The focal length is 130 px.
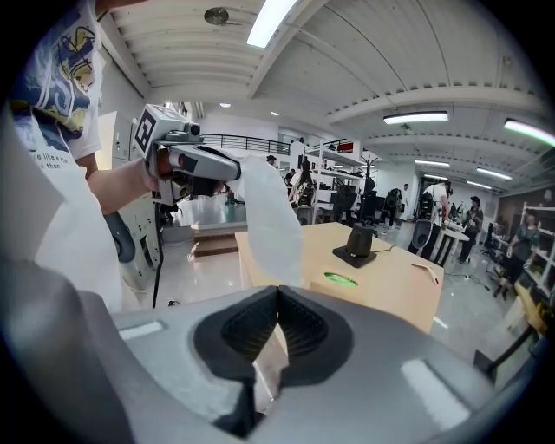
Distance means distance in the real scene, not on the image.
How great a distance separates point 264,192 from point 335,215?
2.359 meters

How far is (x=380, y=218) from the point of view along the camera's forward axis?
109.76 inches

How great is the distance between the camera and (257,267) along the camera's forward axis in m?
0.547

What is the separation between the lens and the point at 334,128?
2757 millimetres

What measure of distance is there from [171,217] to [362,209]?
392.4 cm

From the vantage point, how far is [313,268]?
1.814ft

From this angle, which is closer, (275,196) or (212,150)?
(275,196)

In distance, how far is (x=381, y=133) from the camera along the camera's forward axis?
269.8cm

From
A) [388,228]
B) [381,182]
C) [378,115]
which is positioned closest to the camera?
[378,115]

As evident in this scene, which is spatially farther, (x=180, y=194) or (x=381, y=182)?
(x=381, y=182)

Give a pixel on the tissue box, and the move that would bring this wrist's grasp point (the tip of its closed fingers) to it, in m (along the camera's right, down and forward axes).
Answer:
(344, 280), offset (0.206, 0.124, 0.243)

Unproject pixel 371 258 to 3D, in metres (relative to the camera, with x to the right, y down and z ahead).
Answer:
(0.489, 0.196, 0.589)

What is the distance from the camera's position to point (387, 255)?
64.9 cm

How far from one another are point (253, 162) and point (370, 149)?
18.115 ft

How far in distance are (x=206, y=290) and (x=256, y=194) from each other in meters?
1.542

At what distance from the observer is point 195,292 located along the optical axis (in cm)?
117.5

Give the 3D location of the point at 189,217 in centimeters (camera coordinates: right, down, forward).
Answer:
(-207.9, -10.0, 272.3)

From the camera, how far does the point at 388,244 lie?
77.9cm
